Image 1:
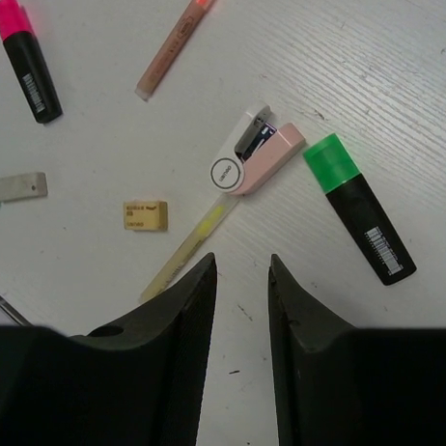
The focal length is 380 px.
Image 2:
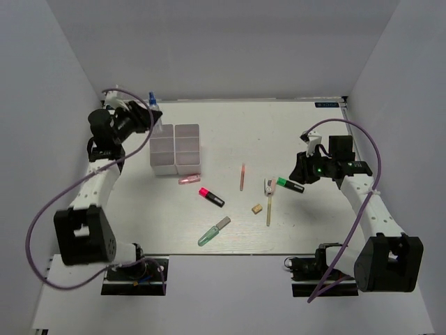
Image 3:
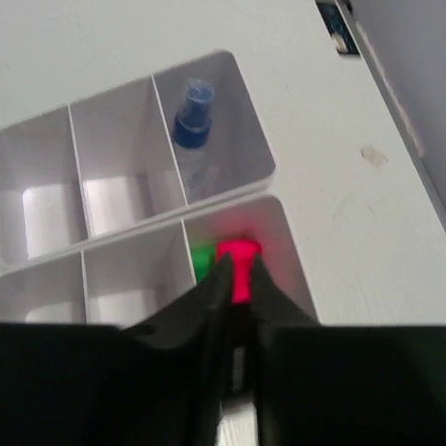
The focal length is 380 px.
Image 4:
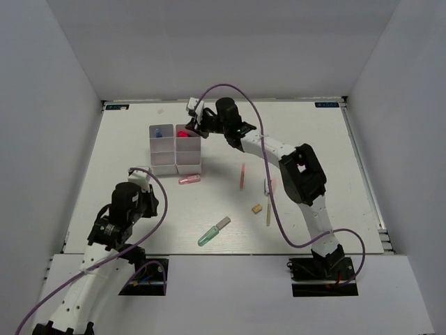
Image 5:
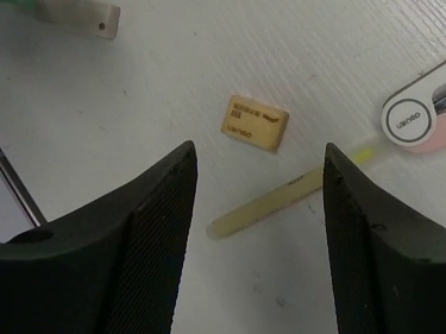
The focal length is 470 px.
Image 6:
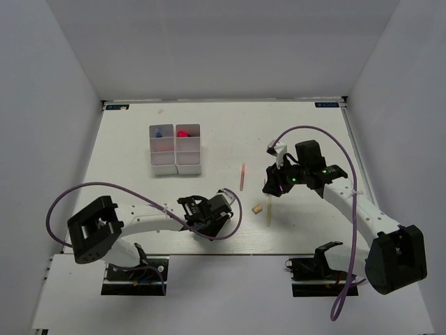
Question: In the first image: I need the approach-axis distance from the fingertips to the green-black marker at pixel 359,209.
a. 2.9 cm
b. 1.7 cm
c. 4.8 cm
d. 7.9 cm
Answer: d

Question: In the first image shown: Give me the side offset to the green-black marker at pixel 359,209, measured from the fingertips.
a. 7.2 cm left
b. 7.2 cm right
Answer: b

